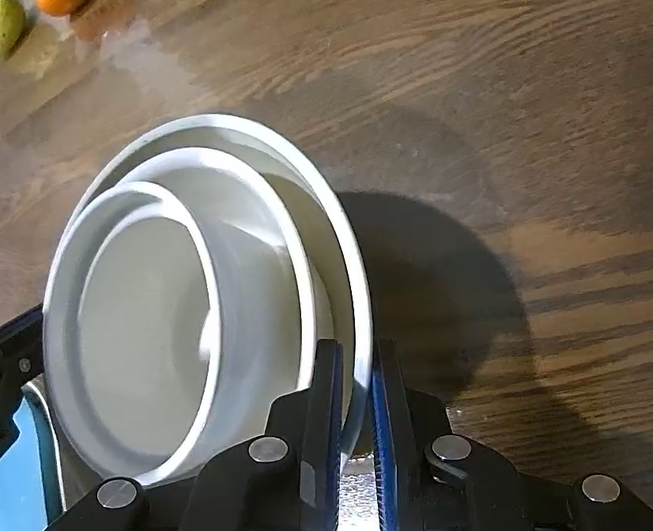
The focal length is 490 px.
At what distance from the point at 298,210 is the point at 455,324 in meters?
0.073

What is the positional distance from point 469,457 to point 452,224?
0.370 feet

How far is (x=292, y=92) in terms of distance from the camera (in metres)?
0.227

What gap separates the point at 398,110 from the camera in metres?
0.198

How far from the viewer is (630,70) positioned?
0.157 meters

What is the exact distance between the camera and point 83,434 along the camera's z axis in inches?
5.64

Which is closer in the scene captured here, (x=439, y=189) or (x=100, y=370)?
(x=100, y=370)

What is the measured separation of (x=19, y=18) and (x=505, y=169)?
1.717 feet

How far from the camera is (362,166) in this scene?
20.0 cm

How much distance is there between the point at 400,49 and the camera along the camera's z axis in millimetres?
206

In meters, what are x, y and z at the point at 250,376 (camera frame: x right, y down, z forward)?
(-0.020, 0.028, 0.122)

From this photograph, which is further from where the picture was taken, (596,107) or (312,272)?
(596,107)

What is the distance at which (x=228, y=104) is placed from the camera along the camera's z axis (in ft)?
0.801

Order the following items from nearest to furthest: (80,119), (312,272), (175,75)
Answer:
(312,272) < (175,75) < (80,119)

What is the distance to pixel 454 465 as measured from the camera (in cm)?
7.7

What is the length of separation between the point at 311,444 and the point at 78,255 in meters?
0.110

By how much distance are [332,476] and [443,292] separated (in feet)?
0.344

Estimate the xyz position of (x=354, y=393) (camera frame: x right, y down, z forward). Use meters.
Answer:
(0.007, 0.031, 0.116)

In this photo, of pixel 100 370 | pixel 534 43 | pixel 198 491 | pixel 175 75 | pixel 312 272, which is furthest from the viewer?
pixel 175 75

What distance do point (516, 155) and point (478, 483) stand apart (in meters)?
0.135

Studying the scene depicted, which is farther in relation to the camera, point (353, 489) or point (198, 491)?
point (353, 489)

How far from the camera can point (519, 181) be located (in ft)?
0.557

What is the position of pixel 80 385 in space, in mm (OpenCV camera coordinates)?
(-85, 43, 150)
